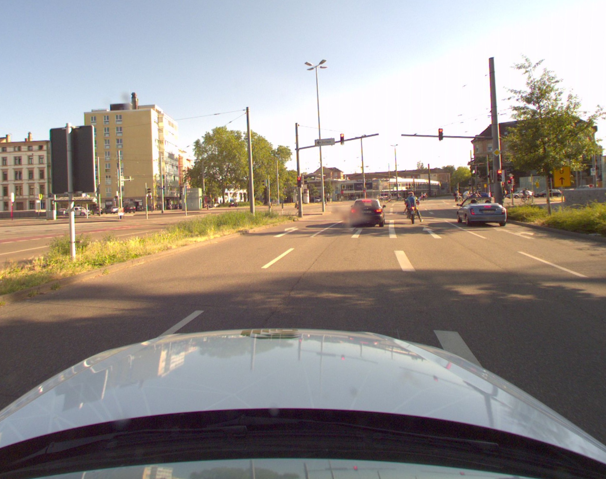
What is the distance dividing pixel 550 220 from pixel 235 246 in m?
13.7

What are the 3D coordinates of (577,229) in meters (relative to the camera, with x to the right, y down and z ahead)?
(9.87, -0.45, 14.04)

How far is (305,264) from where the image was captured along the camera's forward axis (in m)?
8.06

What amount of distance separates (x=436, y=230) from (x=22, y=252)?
629 inches

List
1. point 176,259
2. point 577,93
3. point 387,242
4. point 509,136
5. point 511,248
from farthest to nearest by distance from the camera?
point 509,136 > point 577,93 > point 387,242 > point 511,248 > point 176,259

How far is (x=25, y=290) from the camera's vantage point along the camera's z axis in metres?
5.27

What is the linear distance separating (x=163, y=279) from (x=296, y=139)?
21.8 meters

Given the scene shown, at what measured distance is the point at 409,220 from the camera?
21.9 meters

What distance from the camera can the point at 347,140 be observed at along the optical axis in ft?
86.1

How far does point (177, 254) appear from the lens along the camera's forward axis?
9.39 metres

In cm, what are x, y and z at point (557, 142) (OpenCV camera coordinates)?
(1146, -446, 1699)

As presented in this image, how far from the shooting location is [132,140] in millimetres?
72889

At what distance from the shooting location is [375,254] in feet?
31.4

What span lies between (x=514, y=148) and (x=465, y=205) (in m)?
3.53

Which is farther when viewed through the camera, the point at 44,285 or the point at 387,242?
the point at 387,242

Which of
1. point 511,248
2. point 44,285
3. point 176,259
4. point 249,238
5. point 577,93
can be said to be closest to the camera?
point 44,285

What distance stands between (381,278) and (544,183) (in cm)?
1426

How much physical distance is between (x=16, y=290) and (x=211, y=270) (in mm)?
3393

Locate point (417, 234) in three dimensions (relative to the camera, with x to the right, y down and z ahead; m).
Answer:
(4.29, -0.24, 14.14)

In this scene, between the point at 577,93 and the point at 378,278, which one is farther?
the point at 577,93

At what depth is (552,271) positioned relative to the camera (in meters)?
7.65

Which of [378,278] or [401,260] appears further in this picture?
[401,260]

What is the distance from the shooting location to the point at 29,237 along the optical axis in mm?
16438
